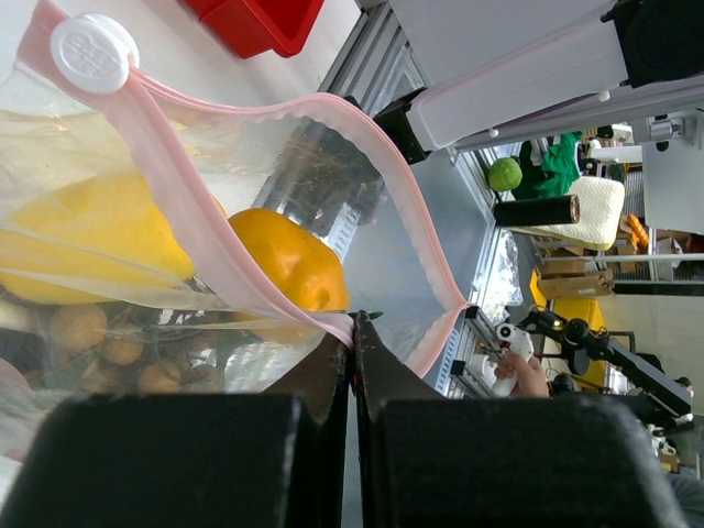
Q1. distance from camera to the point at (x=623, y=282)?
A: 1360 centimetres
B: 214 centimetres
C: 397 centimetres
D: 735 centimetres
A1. C

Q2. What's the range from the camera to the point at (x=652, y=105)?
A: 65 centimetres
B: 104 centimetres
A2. A

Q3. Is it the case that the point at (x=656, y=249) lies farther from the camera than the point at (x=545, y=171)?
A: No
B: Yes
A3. B

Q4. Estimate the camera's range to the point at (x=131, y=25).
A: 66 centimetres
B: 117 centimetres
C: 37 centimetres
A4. C

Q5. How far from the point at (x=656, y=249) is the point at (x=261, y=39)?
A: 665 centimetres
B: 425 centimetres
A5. B

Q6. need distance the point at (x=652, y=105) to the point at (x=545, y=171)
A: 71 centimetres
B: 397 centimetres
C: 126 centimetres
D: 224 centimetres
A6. A

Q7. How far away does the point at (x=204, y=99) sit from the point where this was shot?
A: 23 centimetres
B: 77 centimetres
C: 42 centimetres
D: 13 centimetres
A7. C

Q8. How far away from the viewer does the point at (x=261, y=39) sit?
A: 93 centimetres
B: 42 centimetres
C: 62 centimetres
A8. B

